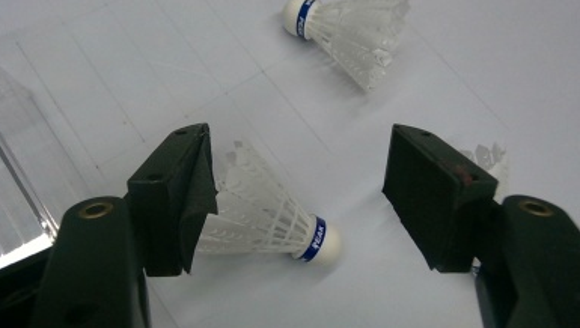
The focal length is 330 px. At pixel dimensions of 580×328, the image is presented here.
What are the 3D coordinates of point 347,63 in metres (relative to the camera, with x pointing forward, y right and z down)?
(0.207, 0.036, -0.063)

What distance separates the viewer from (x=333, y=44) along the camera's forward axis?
0.683 ft

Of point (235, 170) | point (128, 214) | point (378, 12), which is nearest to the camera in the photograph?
point (128, 214)

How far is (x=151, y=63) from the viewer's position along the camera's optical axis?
8.46 inches

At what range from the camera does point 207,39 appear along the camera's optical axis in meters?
0.226

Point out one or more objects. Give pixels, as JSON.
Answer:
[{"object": "clear plastic tray", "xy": [3, 175]}]

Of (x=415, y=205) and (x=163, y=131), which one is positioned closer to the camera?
(x=415, y=205)

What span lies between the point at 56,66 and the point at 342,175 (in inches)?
7.67

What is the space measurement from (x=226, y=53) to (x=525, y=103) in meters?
0.222

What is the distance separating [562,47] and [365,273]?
0.249 meters

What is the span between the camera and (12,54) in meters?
0.204

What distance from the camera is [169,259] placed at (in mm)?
81

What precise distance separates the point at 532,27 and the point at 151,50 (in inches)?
11.74

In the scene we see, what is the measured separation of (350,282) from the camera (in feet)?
0.618

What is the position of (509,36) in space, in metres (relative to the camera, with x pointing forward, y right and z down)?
(0.264, 0.176, -0.102)

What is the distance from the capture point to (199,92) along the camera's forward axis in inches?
8.39

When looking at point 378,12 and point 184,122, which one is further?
point 184,122

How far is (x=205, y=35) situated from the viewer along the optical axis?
22.7 centimetres
